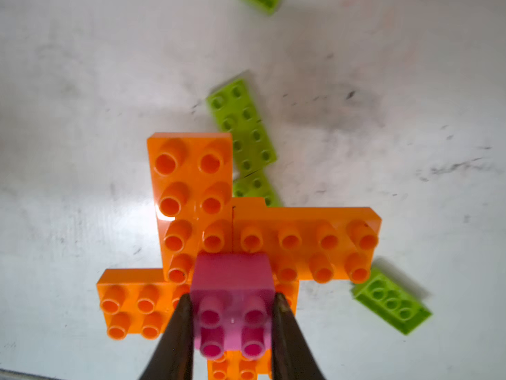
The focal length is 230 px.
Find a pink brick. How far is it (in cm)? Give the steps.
Pixel: (232, 291)
Opposite edges: (193, 306), (272, 305)
Apparent size = sqrt((272 - 193)**2 + (306 - 305)**2) = 79 px
Real size ~ 3.0 cm
Depth = focal length * real size / apparent size = 230 * 3.0 / 79 = 8.7 cm
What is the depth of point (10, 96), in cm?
19.2
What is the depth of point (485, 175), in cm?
19.1
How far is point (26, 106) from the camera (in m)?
0.193
